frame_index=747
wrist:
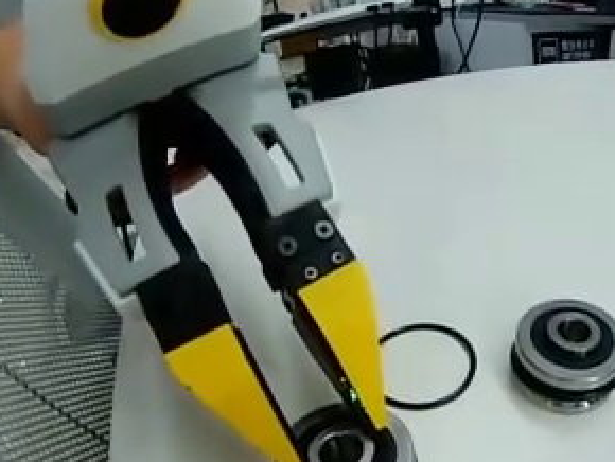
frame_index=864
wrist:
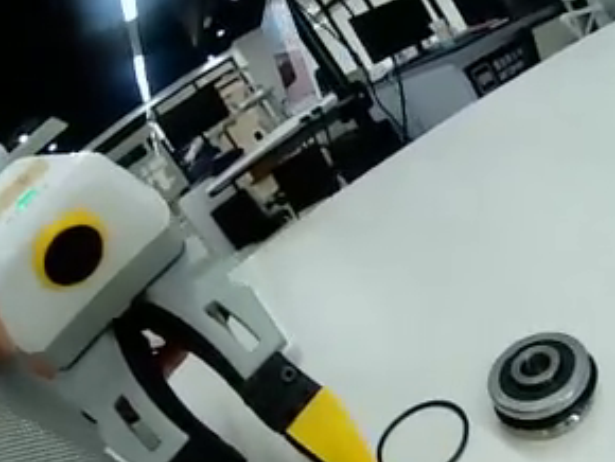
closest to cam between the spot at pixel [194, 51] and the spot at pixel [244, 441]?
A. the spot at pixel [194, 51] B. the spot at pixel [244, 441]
B.
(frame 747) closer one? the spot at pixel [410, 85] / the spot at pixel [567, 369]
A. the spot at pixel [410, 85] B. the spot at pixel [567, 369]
B.
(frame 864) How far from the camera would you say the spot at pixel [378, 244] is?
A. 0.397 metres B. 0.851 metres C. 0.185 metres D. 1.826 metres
A.
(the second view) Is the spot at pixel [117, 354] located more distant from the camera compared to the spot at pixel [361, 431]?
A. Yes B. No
B.
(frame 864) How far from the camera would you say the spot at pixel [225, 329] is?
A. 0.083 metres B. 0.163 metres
B.
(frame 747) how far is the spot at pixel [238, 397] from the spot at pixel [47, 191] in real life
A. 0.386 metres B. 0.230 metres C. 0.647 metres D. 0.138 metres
B.
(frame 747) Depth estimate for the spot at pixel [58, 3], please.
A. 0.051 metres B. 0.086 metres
B.
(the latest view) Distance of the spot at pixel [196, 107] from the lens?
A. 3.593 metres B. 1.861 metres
A.
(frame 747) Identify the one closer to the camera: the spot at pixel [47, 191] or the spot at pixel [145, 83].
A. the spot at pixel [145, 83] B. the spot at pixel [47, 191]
A.
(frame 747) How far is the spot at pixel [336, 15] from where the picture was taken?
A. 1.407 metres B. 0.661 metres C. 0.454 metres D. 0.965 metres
B.
